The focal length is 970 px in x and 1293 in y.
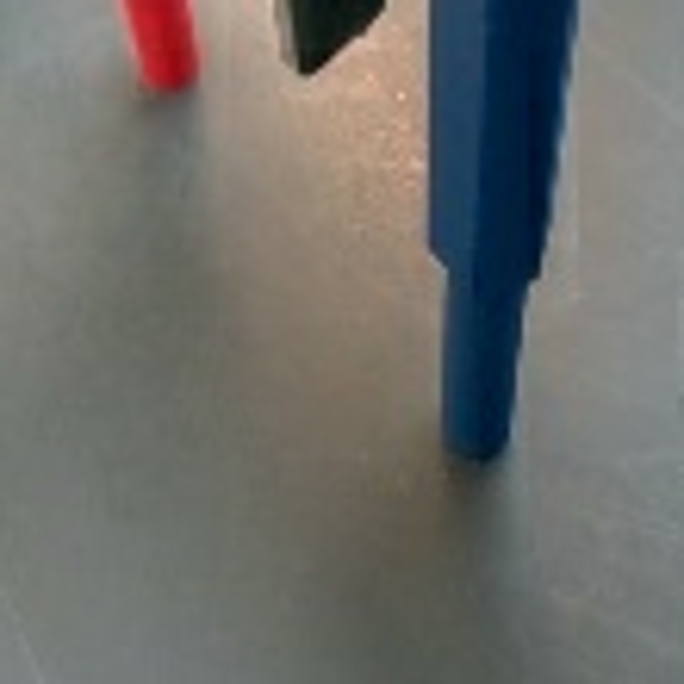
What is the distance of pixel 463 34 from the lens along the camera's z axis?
13.2cm

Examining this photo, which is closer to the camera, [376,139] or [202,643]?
[202,643]

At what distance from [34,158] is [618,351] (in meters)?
0.143

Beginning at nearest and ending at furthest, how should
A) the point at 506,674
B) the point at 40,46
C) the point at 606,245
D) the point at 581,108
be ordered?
1. the point at 506,674
2. the point at 606,245
3. the point at 581,108
4. the point at 40,46

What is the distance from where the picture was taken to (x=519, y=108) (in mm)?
136

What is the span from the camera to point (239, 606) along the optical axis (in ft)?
0.619

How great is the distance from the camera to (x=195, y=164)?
0.242 m

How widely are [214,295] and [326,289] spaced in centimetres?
2.5

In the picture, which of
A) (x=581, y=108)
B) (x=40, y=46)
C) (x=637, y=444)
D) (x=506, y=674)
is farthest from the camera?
(x=40, y=46)

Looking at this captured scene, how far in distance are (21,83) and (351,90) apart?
3.27 inches

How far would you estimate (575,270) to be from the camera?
8.66 inches

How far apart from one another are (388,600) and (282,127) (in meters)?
0.100

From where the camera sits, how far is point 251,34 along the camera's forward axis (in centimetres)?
26.2

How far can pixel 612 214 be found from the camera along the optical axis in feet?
0.744

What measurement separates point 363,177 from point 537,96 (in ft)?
0.341

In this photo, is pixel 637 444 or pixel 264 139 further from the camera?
pixel 264 139

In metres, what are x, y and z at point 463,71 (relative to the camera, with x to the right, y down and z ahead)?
(0.017, -0.028, 0.136)

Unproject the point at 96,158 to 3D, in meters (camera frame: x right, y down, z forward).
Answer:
(-0.058, -0.033, 0.244)

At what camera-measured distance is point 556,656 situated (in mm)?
179

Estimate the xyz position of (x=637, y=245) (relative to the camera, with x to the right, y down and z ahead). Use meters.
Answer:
(0.069, -0.017, 0.222)

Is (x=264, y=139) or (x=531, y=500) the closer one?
(x=531, y=500)

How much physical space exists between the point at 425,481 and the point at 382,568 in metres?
0.017

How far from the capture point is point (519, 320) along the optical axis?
0.172 m
